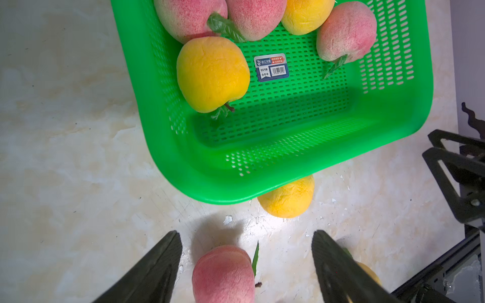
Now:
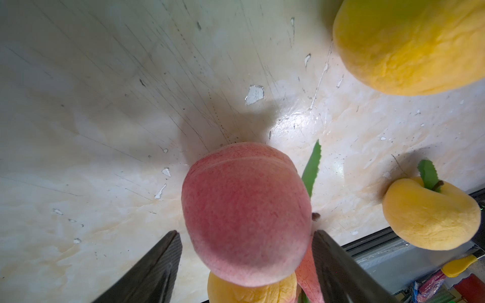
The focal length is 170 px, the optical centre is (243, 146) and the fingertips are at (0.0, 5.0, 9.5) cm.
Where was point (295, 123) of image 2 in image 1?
[250, 232]
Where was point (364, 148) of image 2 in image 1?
[297, 243]
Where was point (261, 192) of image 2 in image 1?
[228, 267]
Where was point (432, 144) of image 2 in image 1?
[345, 236]
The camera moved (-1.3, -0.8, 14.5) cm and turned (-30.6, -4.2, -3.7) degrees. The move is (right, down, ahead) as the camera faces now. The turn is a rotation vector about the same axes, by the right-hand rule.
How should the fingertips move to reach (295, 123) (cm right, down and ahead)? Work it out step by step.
Match in image 1: (250, 232)
Lens distortion: small
Corrected for the turn = (250, 232) rotated by (30.6, 4.2, 3.7) degrees = (259, 136)
Shift in x = 259 - 295 = -36 px
Pixels from centre = 259 - 243 = 16 px
Depth = (focal length · move right - pixels from centre · move ahead) / shift = (170 · (-1.3) - 16 · 14.5) / (-36) = (-221 - 232) / (-36) = -453 / (-36) = 12.6 cm
Right of the camera = (x - centre x) · depth / focal length = (295 - 243) · 12.6 / 170 = 3.9 cm
Down from the camera = (y - centre y) · depth / focal length = (123 - 146) · 12.6 / 170 = -1.7 cm
From the fingertips = (right, down, depth) - fingertips = (3.9, -1.7, 12.6) - (0.0, 5.0, 9.5) = (3.9, -6.7, 3.1) cm
Between the fingers? no
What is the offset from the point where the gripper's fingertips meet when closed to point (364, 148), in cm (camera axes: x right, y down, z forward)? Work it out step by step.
Match in image 1: (297, 243)
Lens distortion: small
Corrected for the turn = (297, 243) rotated by (30.6, 4.2, 3.7) degrees = (300, 147)
Shift in x = 300 - 364 = -64 px
Pixels from centre = 300 - 243 = 57 px
Depth = (focal length · move right - pixels from centre · move ahead) / shift = (170 · (-1.3) - 57 · 14.5) / (-64) = (-221 - 826.5) / (-64) = -1047.5 / (-64) = 16.4 cm
Right of the camera = (x - centre x) · depth / focal length = (364 - 243) · 16.4 / 170 = 11.7 cm
Down from the camera = (y - centre y) · depth / focal length = (148 - 146) · 16.4 / 170 = 0.2 cm
From the fingertips = (right, down, depth) - fingertips = (11.7, 0.2, 16.4) - (0.0, 5.0, 9.5) = (11.7, -4.8, 6.9) cm
Between the fingers? no
